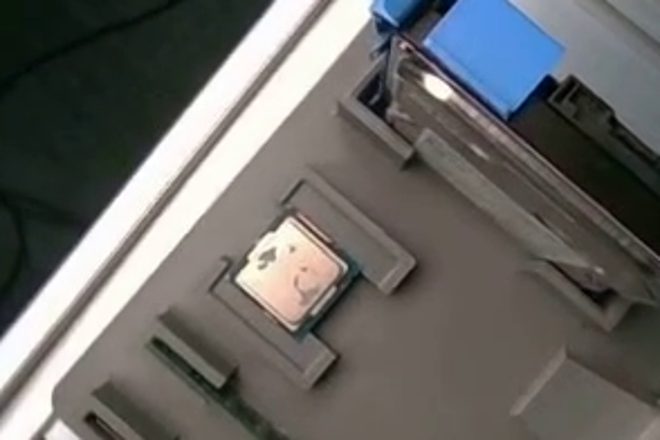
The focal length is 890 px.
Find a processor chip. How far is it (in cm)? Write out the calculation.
Pixel: (290, 275)
Opposite edges: (258, 241), (327, 306)
Span in the image = √((327 − 258)² + (306 − 241)²) = 95 px
True span ≈ 3.5 cm
Distance from the camera = focal length × true span / span in the image = 890 × 3.5 / 95 = 32.8 cm
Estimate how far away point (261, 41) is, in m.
0.358
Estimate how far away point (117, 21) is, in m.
1.179
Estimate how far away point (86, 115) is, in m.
1.174
